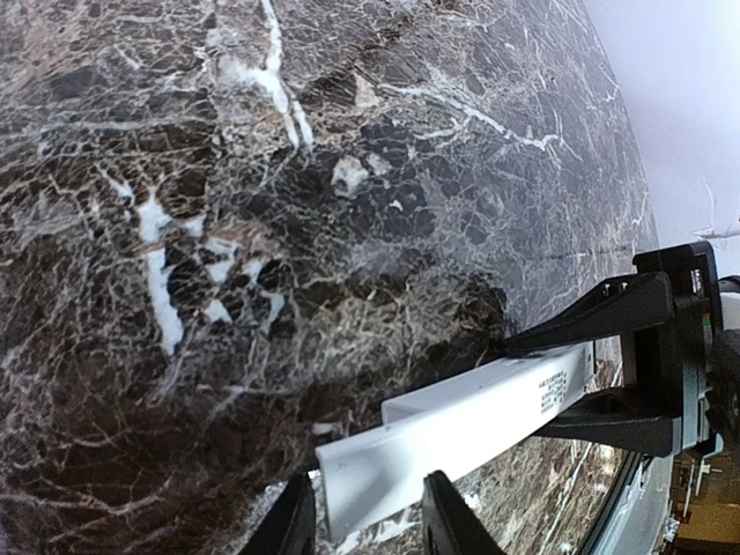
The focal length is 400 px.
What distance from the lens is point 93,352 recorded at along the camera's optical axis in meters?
0.078

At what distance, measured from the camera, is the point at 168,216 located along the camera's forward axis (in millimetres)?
93

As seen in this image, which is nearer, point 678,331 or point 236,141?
point 236,141

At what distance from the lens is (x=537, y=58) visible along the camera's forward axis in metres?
0.259

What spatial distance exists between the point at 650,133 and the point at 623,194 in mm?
263

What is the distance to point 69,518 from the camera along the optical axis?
6.7 centimetres

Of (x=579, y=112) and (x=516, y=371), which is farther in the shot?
(x=579, y=112)

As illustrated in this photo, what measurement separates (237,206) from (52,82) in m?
0.064

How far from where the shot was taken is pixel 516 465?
0.606ft

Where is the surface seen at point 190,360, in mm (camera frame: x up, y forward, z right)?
(-21, 94, -43)

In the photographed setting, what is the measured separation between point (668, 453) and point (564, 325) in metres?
0.079

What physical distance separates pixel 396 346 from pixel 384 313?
0.041ft

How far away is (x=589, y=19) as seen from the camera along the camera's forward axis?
45.9 centimetres

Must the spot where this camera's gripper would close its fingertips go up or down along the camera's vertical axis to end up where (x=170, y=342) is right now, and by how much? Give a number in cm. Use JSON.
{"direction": "up", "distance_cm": 3.8}

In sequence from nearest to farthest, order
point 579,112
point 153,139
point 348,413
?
1. point 153,139
2. point 348,413
3. point 579,112

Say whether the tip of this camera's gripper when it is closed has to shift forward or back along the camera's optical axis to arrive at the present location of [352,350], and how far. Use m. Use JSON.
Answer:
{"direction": "forward", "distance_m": 0.033}

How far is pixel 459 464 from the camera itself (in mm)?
114

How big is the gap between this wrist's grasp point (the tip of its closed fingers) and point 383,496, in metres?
0.007

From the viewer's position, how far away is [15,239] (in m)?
0.068

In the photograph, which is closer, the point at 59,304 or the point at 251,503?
the point at 59,304

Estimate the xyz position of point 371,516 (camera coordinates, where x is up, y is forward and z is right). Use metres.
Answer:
(-0.063, 0.093, 0.003)

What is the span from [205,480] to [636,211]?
20.95 inches

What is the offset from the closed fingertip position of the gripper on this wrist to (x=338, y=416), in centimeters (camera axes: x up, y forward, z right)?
(1.1, 2.8, -0.9)

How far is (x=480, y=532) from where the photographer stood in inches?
2.46

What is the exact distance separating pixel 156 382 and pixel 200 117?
7.2cm

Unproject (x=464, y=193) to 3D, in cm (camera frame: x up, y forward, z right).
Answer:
(3.8, 17.0, 4.6)

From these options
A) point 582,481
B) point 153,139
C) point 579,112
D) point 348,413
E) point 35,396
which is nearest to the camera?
point 35,396
